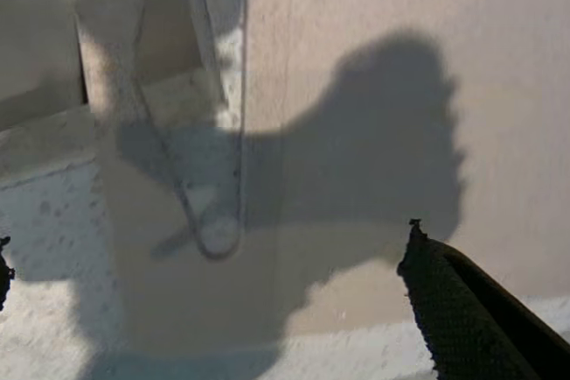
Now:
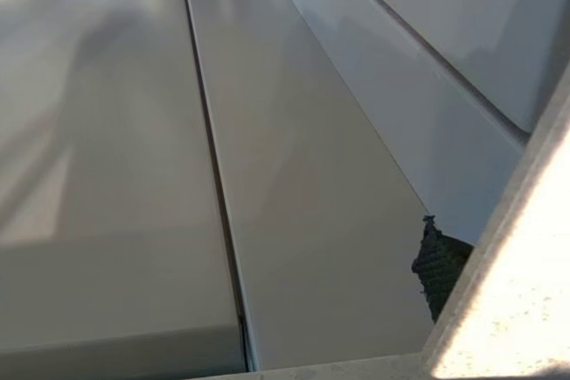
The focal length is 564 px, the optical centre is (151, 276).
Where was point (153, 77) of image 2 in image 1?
[36, 19]
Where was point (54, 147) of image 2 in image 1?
out of view
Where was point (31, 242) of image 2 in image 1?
out of view
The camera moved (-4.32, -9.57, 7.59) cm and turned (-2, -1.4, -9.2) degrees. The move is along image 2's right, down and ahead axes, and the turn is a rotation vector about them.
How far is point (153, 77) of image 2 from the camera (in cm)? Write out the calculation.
Match in image 1: (36, 19)
Lens distortion: small
With the camera's turn undone = (36, 19) rotated by (2, 1.4, 9.2) degrees = (93, -18)
Disparity in y = -18 - 77 = -95 px
Pixels from centre = -18 - 276 = -294 px
Depth = (focal length × move down - pixels from centre × move ahead) / disparity = (564 × (-9.57) - (-294) × 7.59) / (-95) = (-5397.48 - (-2231.46)) / (-95) = -3166.02 / (-95) = 33.3 cm
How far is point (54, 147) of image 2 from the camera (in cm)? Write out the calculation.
Match in image 1: out of view, so can't triangulate
Estimated depth ≈ 28.6 cm
